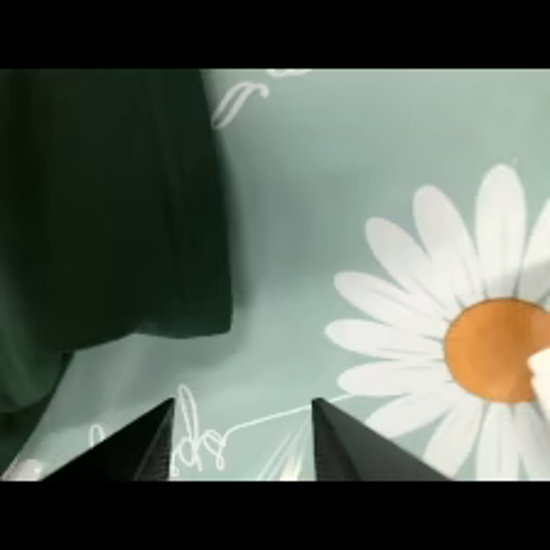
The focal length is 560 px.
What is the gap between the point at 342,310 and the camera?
8.47 inches

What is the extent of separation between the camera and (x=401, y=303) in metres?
0.20

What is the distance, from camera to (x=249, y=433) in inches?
10.12

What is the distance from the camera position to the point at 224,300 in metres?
0.23

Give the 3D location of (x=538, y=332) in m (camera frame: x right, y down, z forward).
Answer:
(0.101, 0.009, 0.189)

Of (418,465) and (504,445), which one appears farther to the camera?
(504,445)

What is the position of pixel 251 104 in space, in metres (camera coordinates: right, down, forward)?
(0.005, -0.072, 0.202)

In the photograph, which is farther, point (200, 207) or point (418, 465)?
point (200, 207)

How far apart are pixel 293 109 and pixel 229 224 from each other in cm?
5.0

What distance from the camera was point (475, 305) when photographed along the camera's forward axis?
0.639ft

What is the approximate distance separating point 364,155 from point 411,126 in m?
0.02

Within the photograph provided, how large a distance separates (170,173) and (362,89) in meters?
0.08

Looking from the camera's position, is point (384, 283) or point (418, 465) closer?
point (418, 465)

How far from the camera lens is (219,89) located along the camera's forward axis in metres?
0.20

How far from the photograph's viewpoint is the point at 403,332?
208 millimetres

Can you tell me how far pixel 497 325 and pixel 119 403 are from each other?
181 millimetres

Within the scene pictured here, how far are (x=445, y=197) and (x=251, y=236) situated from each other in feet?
0.24

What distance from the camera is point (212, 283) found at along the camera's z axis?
0.23 metres

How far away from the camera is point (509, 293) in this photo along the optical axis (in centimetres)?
18.8

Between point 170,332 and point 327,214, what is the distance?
8.5 cm

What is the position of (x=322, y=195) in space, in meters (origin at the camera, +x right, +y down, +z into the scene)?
(0.030, -0.040, 0.202)
